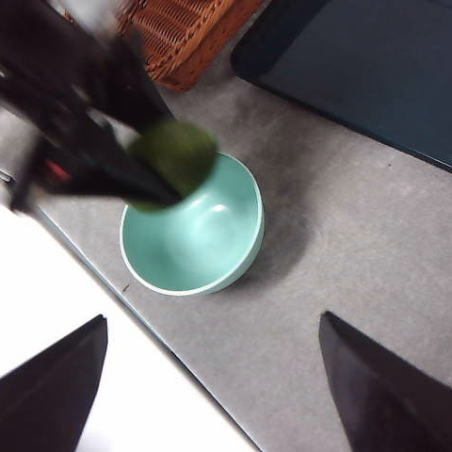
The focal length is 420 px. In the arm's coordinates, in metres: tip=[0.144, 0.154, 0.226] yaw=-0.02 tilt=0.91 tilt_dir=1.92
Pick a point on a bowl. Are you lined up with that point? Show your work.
Bowl: pixel (197, 231)
Where the gripper would land if it went straight down: (336, 389)
Gap right in the image ≈ -0.104 m
Gap up in the image ≈ 0.133 m
Image right, in the arm's axes = (cos(yaw), sin(yaw)) = (cos(-0.02), sin(-0.02)) = (1.000, -0.020)
Image up, in the arm's axes = (-sin(yaw), cos(yaw)) = (0.020, 1.000)
Move = gap right × image right + gap up × image up = -0.104 × (1.000, -0.020) + 0.133 × (0.020, 1.000) = (-0.101, 0.135) m
Target = tip + move = (0.144, 0.154) + (-0.101, 0.135) = (0.043, 0.289) m
Distance to move = √((-0.101)² + 0.135²) = 0.169 m
Lined up (within 0.02 m)? 0.169 ≥ 0.02, so no
